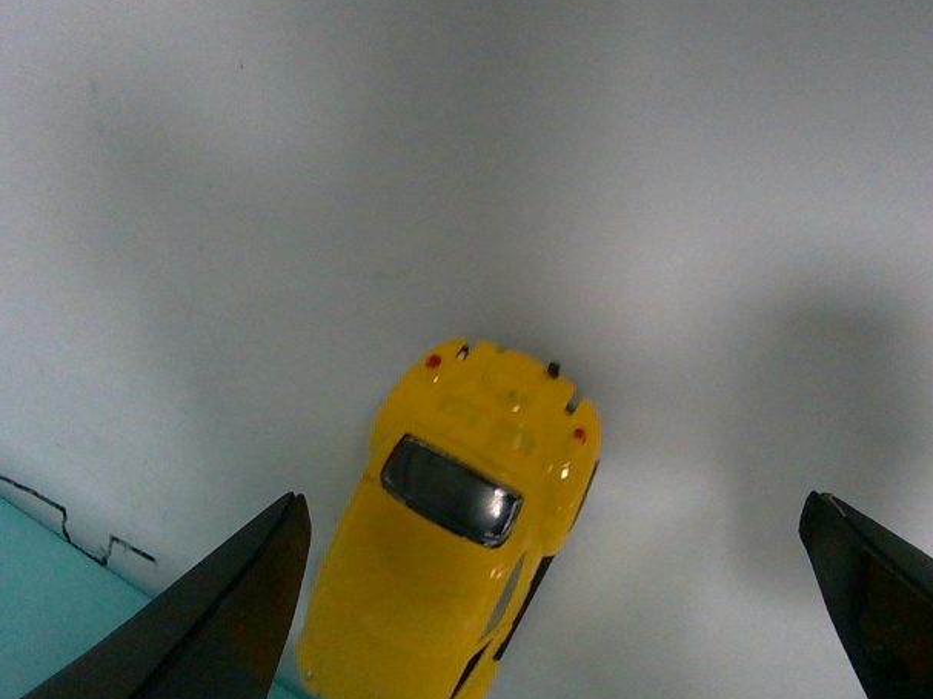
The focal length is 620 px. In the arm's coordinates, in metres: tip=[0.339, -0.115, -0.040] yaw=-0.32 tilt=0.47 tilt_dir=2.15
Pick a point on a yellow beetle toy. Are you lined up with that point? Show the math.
Yellow beetle toy: pixel (454, 561)
Spot straight below the gripper: (550, 490)
Error right in the image: about -0.014 m
Error up in the image: about -0.013 m
Image right, in the arm's axes = (cos(yaw), sin(yaw)) = (cos(-0.32), sin(-0.32)) = (0.949, -0.315)
Image up, in the arm's axes = (-sin(yaw), cos(yaw)) = (0.315, 0.949)
Move = error right * image right + error up * image up = -0.014 * (0.949, -0.315) + (-0.013) * (0.315, 0.949) = (-0.017, -0.008) m
Goal = tip + move = (0.339, -0.115) + (-0.017, -0.008) = (0.322, -0.123) m
Length of the move = sqrt((-0.017)^2 + (-0.008)^2) = 0.019 m
Lined up (within 0.02 m)? 0.019 < 0.02, so yes
